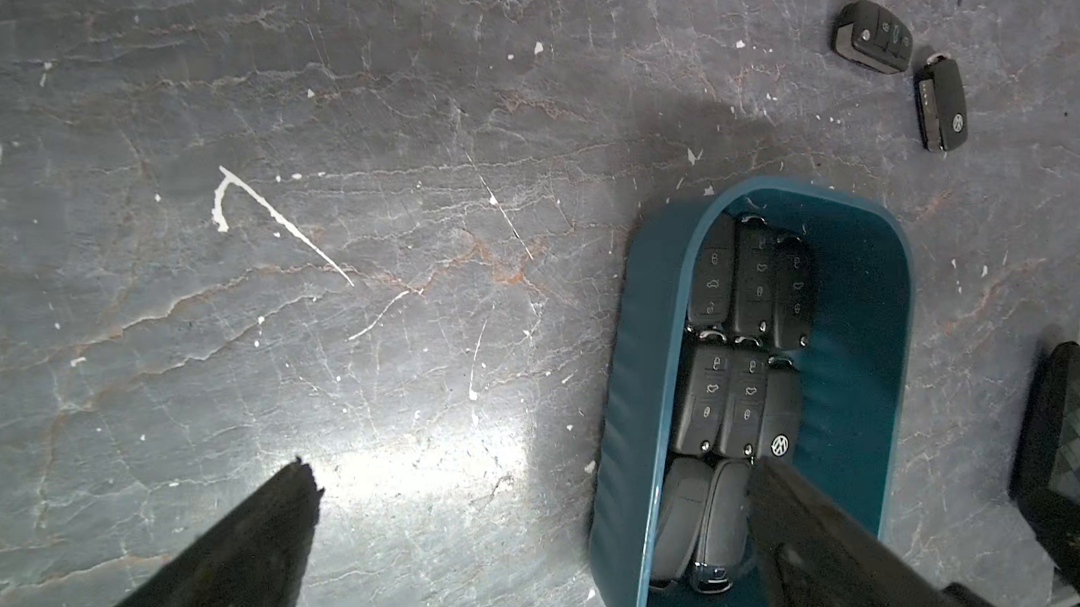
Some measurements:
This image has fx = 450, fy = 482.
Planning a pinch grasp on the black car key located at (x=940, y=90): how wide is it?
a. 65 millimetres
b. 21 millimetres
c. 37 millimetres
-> c.
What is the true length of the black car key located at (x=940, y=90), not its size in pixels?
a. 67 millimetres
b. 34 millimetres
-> a.
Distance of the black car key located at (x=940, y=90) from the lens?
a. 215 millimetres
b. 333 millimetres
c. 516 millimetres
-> b.
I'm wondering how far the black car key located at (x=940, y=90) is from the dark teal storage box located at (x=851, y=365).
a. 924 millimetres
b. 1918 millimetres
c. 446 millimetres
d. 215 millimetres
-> d.
